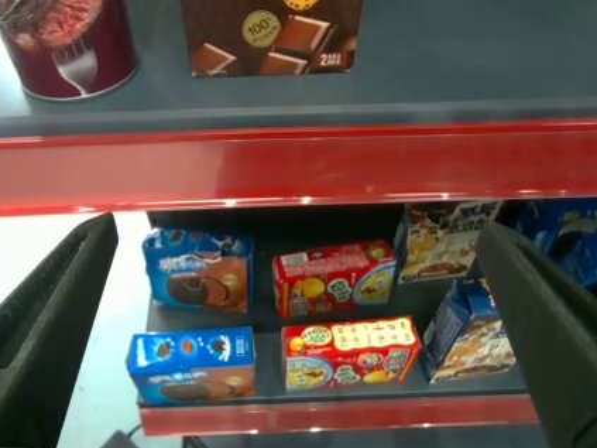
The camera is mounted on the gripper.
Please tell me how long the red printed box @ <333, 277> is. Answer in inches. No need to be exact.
around 6 in
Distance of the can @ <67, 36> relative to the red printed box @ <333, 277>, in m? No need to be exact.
around 0.42 m
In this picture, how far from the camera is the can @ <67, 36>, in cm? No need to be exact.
around 23 cm
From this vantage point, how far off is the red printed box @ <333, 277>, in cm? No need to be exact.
around 58 cm
